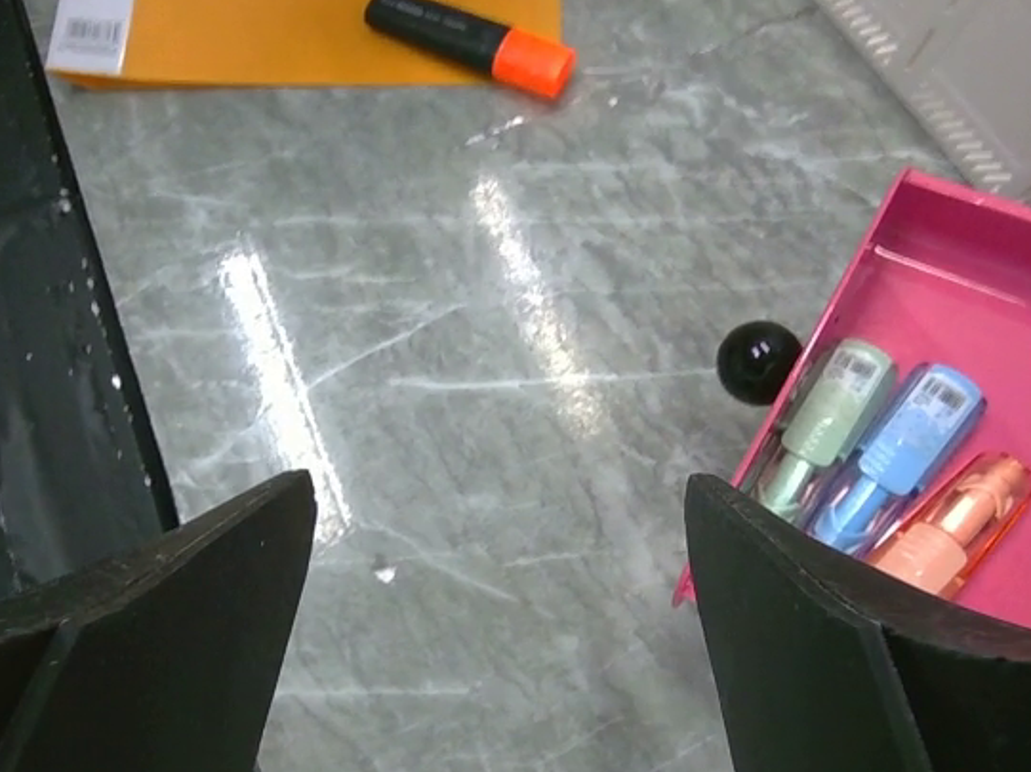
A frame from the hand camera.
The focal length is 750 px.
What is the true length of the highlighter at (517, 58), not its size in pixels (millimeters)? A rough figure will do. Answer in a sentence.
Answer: It comes to about 107 millimeters.
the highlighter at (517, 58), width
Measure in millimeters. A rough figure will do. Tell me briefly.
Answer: Close to 25 millimeters.
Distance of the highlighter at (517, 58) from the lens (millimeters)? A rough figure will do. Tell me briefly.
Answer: Roughly 352 millimeters from the viewpoint.
